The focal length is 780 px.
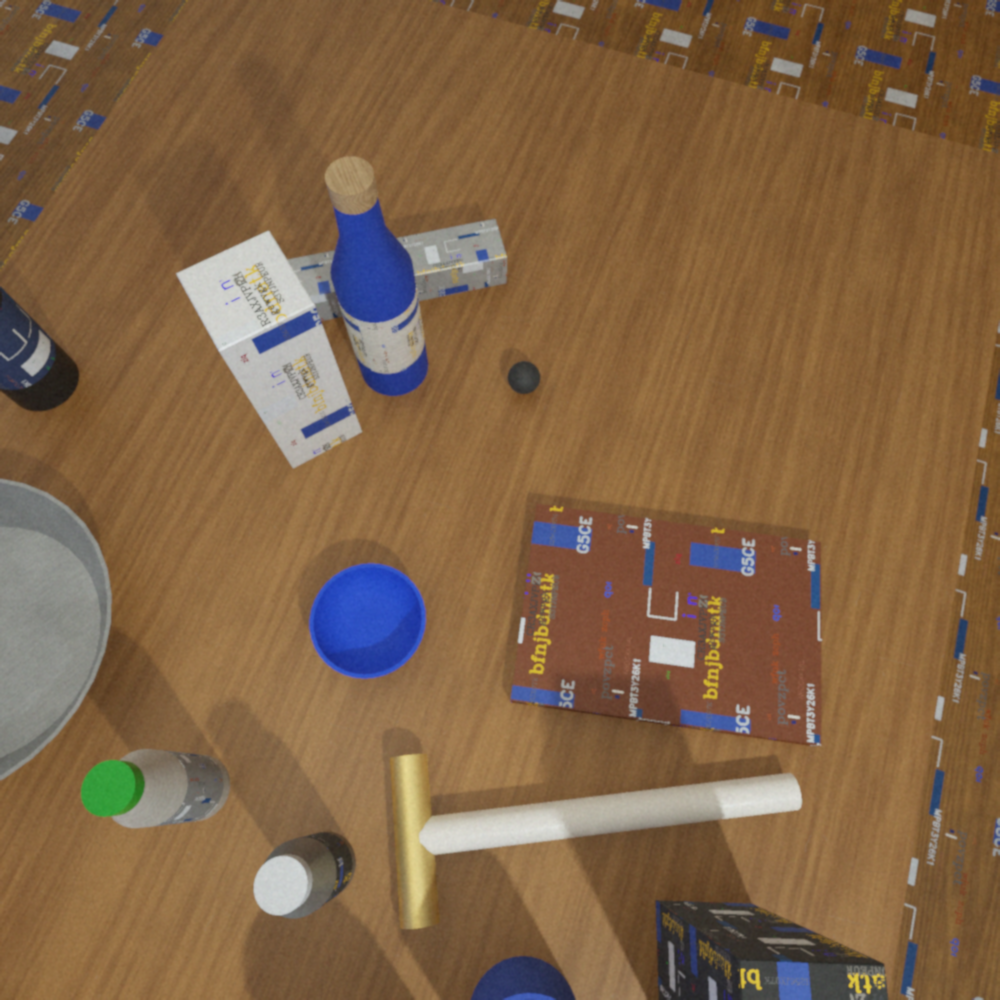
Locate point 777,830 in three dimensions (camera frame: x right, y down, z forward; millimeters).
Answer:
(201, 239, 568)

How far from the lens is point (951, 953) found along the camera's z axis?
1.255m

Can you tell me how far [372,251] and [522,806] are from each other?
399mm

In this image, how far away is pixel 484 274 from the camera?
0.706 meters

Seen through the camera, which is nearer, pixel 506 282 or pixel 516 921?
pixel 516 921

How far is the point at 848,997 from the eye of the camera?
1.178 ft

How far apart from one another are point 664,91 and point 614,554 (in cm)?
50.7

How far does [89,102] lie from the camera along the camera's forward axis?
72.86 inches

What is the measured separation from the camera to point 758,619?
604mm

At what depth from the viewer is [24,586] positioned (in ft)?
2.040

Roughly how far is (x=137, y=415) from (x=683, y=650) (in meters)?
0.497

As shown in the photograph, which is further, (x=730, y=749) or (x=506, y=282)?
(x=506, y=282)

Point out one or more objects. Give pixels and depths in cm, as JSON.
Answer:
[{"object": "hammer", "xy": [550, 822], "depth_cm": 54.5}, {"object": "box", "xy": [274, 345], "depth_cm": 50.8}]

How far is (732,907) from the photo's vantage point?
52.8 centimetres

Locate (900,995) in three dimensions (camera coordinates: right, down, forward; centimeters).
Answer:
(63.1, 78.0, 123.5)

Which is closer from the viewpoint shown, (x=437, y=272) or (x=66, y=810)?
(x=66, y=810)

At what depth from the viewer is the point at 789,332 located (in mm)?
711

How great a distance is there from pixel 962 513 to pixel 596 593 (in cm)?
31.9
